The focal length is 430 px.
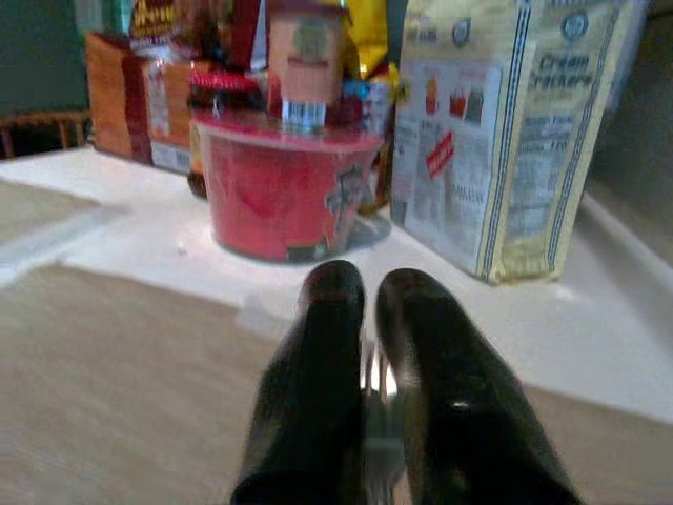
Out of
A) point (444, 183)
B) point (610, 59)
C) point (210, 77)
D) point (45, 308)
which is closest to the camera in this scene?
point (45, 308)

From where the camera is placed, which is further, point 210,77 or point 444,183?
point 210,77

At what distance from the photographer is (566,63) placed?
243mm

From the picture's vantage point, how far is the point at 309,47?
28.1cm

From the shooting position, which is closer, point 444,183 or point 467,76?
point 467,76

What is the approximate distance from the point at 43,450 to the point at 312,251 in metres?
0.183

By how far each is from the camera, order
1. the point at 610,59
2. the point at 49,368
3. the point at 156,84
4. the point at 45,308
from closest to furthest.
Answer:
the point at 49,368 < the point at 45,308 < the point at 610,59 < the point at 156,84

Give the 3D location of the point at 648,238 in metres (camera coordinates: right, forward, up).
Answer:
(0.228, 0.307, 0.006)

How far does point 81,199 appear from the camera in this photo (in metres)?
0.346

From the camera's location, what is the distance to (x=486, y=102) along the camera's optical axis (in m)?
0.257

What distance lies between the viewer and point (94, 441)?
0.470 ft

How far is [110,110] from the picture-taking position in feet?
1.497

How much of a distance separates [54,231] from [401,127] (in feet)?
0.885

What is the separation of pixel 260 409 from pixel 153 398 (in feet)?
0.378

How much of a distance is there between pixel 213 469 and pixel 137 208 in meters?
0.265

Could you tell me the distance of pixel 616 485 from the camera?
0.499 feet

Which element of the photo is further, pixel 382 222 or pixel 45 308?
pixel 382 222

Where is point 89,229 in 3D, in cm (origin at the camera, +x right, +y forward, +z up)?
(-17.5, 29.9, 1.2)

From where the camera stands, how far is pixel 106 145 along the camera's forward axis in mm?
479

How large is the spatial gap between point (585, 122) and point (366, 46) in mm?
194

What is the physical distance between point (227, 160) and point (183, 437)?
0.547 ft

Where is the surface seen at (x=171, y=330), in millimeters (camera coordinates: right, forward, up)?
(-80, 204, -41)

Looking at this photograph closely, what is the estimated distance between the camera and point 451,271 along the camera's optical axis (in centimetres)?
31.4
